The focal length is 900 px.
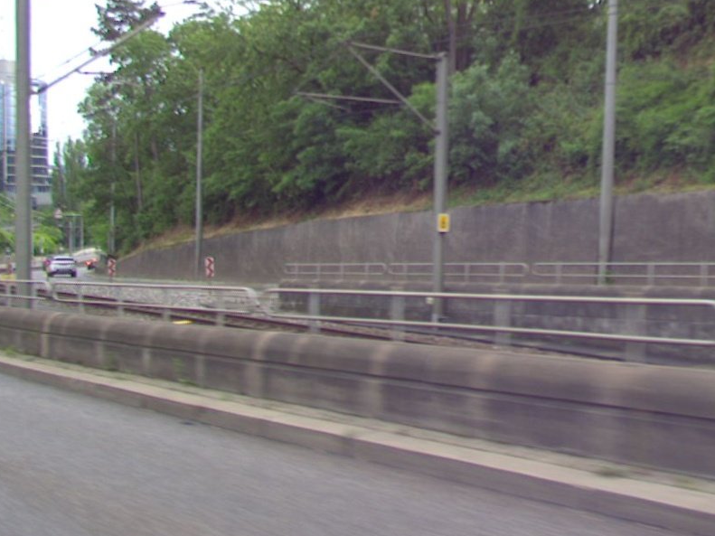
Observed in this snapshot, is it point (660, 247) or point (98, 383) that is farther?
point (660, 247)

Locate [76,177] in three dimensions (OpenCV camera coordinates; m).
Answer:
(-20.70, -6.74, 73.43)

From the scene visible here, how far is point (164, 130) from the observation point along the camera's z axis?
68.5 metres

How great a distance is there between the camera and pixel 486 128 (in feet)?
109

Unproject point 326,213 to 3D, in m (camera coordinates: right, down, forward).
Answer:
(-1.34, -2.53, 44.15)

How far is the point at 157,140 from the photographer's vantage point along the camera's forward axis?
220 ft

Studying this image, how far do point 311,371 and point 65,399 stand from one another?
13.1ft

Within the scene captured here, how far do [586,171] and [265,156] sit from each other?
2200cm

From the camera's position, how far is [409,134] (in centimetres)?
3796

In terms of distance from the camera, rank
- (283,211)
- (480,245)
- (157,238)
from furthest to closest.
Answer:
(157,238)
(283,211)
(480,245)

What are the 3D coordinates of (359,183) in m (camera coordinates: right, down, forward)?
(0.19, -3.83, 42.48)

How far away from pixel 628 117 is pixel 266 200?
2532cm

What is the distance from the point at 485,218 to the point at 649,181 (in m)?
6.25

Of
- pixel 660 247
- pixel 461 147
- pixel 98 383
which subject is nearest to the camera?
pixel 98 383

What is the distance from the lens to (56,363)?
12669mm

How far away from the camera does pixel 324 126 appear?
42.0 m

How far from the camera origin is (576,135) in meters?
31.2

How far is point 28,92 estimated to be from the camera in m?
15.4

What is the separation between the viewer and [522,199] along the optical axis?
31882 mm

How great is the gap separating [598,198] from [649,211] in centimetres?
288

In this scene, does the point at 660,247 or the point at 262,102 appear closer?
the point at 660,247

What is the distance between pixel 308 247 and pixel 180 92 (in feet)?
69.8

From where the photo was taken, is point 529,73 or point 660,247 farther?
point 529,73
